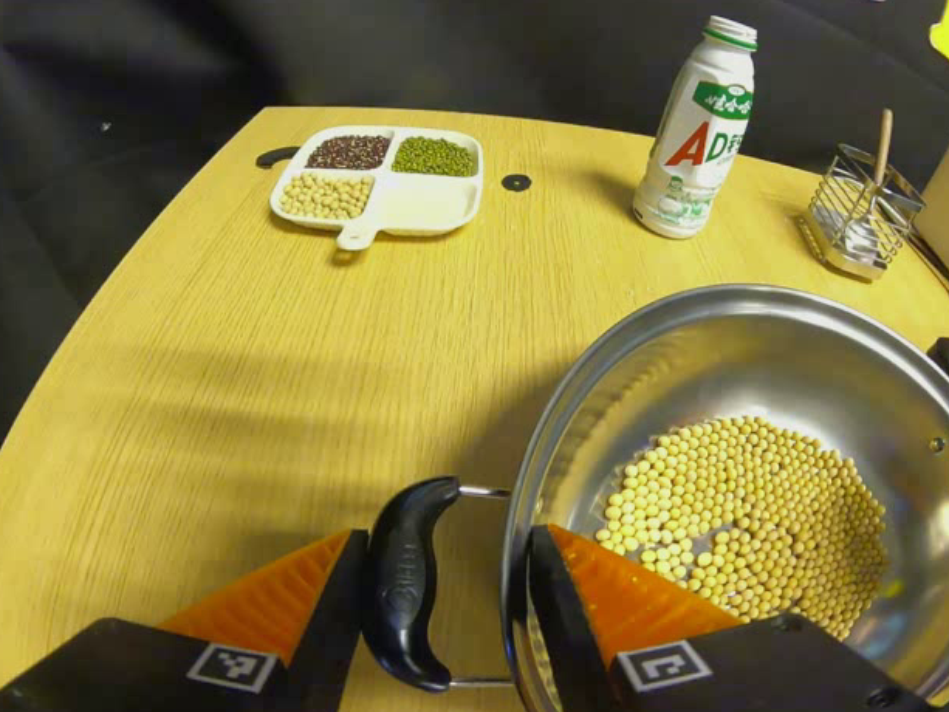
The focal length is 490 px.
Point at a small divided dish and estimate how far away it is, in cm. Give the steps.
Pixel: (418, 201)
Edge pixels: (273, 188), (482, 188)
Size in the image = 482 - 273 = 209 px
Physical size ~ 16.0 cm
Depth = focal length * physical size / size in the image = 490 * 16.0 / 209 = 37.5 cm
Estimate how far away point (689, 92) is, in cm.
28.7
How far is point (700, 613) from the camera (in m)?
0.081
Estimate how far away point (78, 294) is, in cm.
58.2
